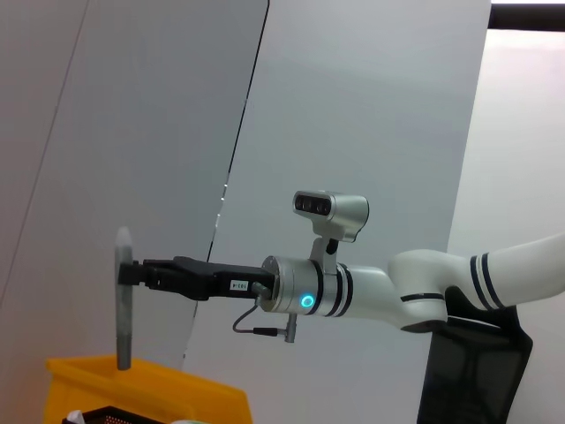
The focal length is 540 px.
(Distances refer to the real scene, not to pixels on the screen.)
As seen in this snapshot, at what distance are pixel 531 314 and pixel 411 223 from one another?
72.70 inches

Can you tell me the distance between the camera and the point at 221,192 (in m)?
0.97

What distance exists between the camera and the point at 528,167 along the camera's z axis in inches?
101.09

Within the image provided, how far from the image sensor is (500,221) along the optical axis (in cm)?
255.9

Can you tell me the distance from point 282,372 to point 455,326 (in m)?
1.62

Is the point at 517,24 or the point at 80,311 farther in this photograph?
the point at 517,24

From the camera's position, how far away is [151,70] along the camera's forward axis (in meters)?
0.74

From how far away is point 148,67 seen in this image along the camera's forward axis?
73.9 cm

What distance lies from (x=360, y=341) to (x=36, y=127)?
579mm

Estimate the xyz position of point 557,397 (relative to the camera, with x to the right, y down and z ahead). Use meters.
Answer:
(1.221, 0.799, 2.352)

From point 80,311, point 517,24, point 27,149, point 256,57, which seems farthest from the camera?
point 517,24

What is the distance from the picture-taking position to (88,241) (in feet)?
2.27

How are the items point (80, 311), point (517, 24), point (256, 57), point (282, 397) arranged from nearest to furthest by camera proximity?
1. point (80, 311)
2. point (282, 397)
3. point (256, 57)
4. point (517, 24)

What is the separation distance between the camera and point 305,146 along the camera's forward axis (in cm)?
95.4

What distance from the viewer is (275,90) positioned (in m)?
0.98

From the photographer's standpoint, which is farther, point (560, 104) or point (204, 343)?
point (560, 104)

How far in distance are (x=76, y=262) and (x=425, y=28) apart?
686 mm

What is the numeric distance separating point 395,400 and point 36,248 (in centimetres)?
57.9

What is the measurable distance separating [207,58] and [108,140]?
0.820 ft

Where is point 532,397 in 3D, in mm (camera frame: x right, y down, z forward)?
(1125, 803, 2381)

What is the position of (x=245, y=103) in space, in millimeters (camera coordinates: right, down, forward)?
(-56, -204, 991)

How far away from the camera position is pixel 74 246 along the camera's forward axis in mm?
672

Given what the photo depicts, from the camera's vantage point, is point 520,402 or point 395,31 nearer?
point 395,31
